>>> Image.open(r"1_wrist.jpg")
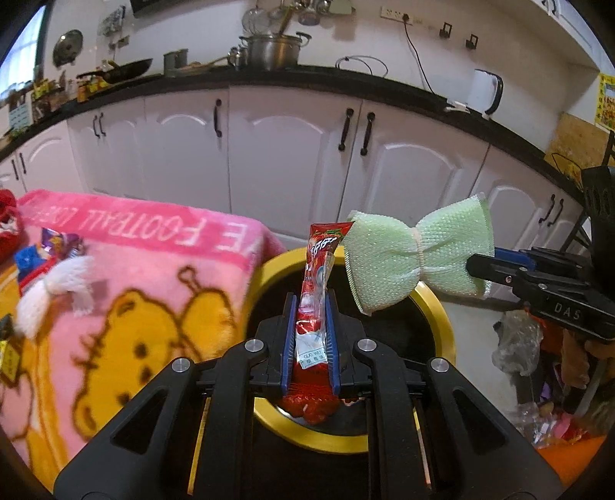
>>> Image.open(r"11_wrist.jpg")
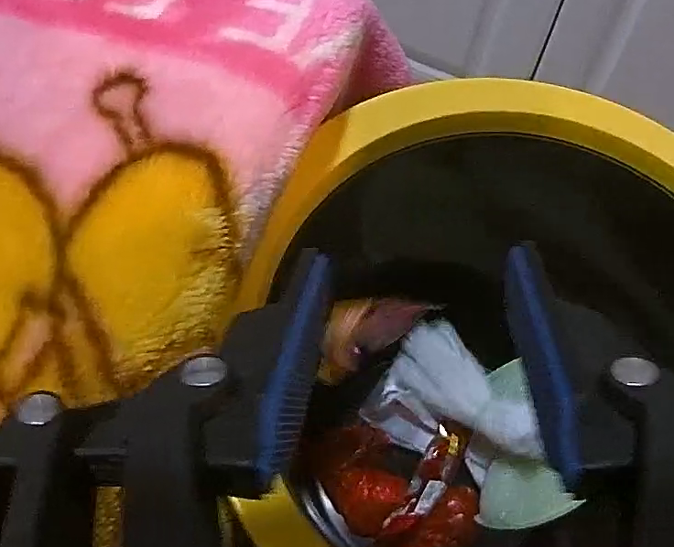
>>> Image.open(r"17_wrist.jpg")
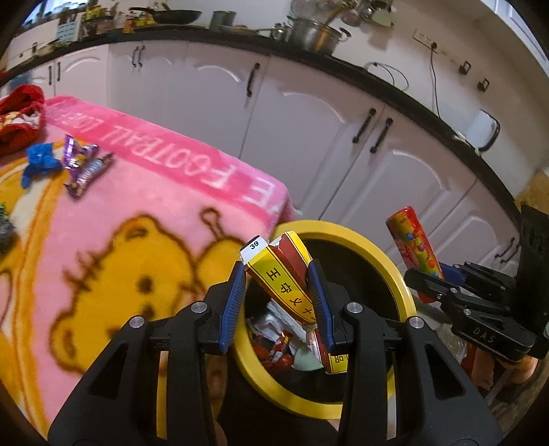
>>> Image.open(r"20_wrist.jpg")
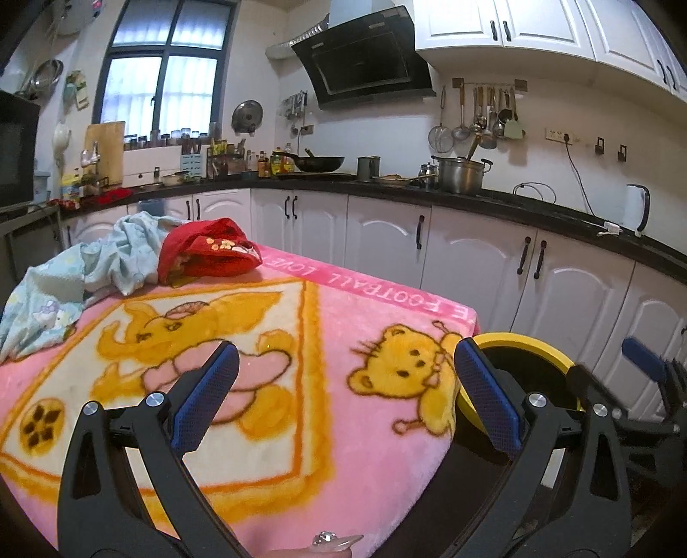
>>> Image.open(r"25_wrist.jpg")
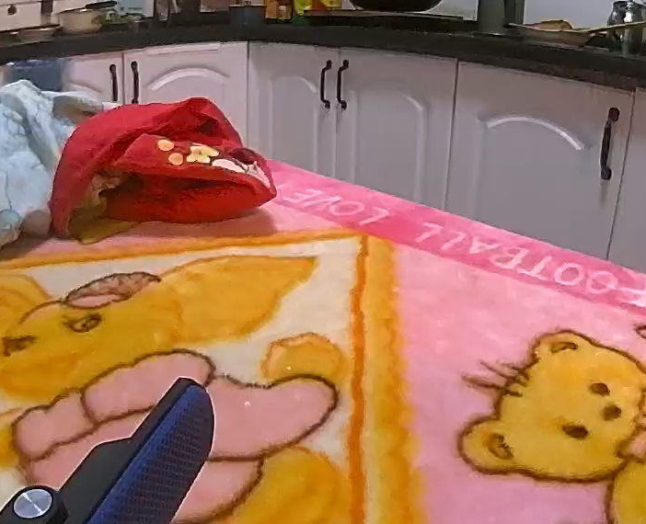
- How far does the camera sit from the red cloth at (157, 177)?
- Approximately 555 millimetres.
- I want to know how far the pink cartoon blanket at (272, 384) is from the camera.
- Approximately 333 millimetres.
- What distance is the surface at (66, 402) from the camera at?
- Approximately 308 millimetres.
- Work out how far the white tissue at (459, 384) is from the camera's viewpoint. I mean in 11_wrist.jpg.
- Approximately 351 millimetres.
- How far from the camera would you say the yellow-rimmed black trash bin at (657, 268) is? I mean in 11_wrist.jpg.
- Approximately 279 millimetres.
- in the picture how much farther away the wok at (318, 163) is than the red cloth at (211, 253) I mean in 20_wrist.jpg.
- Approximately 974 millimetres.
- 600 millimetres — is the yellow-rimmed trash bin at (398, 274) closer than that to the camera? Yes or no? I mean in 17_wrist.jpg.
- Yes.
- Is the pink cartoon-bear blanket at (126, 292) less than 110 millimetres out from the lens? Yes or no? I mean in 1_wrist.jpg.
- No.
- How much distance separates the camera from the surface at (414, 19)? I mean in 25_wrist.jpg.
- Approximately 1358 millimetres.
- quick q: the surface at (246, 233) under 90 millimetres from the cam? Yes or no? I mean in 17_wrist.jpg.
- No.
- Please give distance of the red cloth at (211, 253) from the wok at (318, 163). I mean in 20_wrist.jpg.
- Approximately 1149 millimetres.
